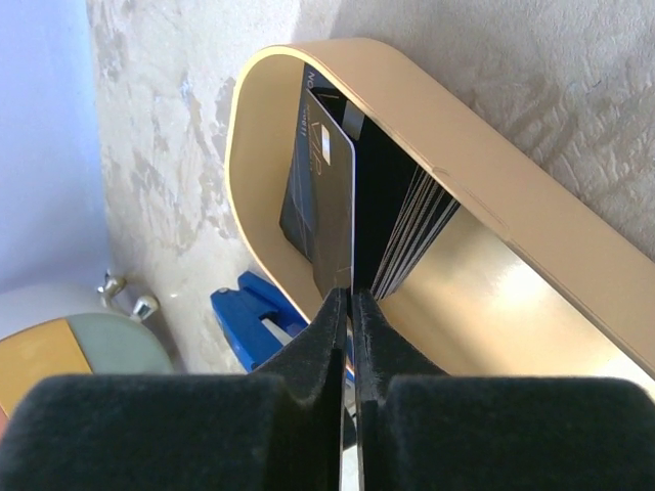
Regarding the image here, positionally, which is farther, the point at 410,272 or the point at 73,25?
the point at 73,25

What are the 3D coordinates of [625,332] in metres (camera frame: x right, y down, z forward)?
(0.065, 0.019, 0.092)

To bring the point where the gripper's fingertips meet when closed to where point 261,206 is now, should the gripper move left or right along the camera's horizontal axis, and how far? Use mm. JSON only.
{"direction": "left", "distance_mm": 37}

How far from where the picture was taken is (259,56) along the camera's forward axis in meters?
0.145

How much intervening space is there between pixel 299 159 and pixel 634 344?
0.123 meters

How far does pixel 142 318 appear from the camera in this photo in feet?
1.793

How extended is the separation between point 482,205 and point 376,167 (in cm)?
4.4

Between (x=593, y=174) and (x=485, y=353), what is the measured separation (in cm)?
8.5

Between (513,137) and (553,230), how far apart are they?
0.134ft

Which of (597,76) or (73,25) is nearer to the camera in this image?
(597,76)

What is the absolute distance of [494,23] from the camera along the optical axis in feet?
0.416

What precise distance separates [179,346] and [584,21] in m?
0.539

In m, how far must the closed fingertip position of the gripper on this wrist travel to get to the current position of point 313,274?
0.050

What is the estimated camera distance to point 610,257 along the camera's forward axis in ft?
0.353

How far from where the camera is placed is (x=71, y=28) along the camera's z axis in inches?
15.23

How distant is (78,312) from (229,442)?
52.0 cm

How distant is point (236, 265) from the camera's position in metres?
0.331

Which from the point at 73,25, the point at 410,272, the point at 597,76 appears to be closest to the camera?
the point at 597,76

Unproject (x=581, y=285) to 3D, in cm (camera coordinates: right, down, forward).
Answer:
(5.8, 0.9, 9.8)

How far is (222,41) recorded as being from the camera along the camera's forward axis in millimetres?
232

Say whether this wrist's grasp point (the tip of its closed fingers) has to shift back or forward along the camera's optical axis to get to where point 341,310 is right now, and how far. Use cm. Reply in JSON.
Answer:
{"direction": "back", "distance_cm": 2.8}

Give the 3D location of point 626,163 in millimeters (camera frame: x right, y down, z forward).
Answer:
(81, -22, 114)

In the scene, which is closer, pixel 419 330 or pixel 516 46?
pixel 516 46

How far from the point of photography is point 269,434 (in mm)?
33

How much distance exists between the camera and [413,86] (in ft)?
0.435

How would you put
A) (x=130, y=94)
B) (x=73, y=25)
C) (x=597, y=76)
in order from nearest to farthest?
(x=597, y=76), (x=130, y=94), (x=73, y=25)

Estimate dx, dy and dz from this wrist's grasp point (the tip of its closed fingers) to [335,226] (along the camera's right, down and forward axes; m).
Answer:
(-0.005, -0.024, 0.010)
